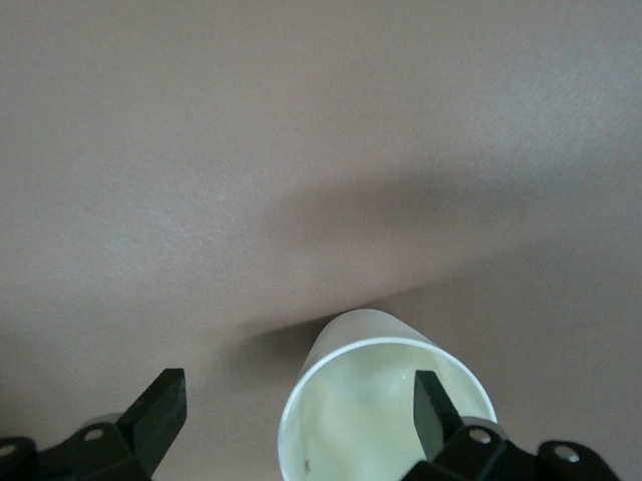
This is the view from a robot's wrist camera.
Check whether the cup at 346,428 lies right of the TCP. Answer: yep
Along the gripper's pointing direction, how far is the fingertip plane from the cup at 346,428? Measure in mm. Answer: approx. 25mm
